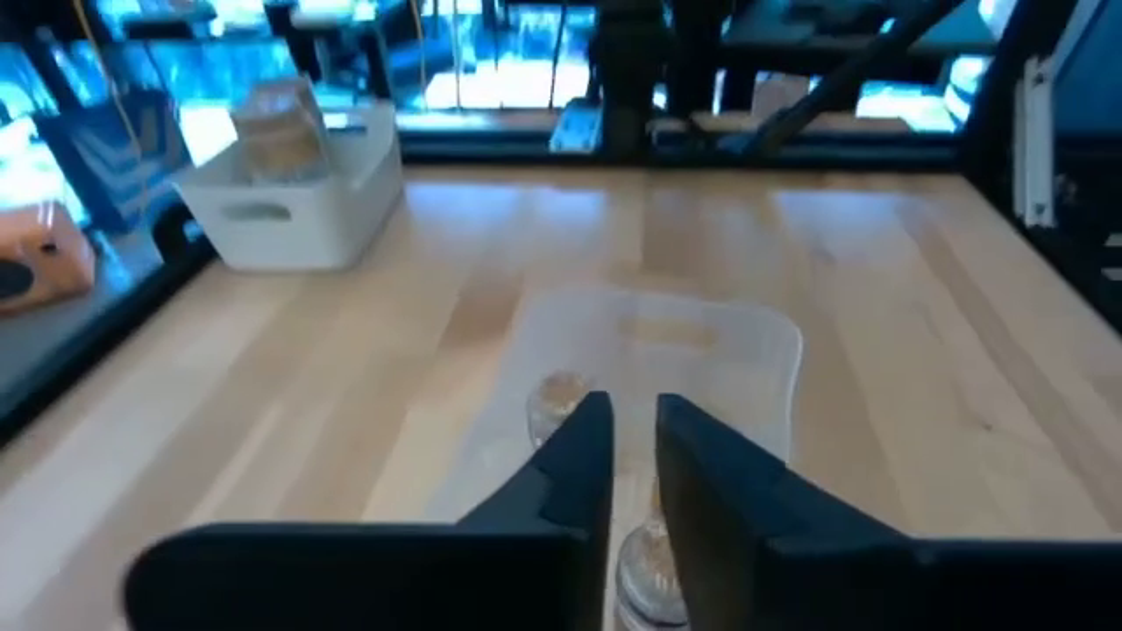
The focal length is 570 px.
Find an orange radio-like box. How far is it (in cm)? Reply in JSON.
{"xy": [48, 265], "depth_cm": 198.6}
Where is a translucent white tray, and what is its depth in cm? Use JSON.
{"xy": [653, 342], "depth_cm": 39.9}
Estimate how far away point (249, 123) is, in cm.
47.0
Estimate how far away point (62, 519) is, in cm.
30.7
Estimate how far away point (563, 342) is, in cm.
40.4
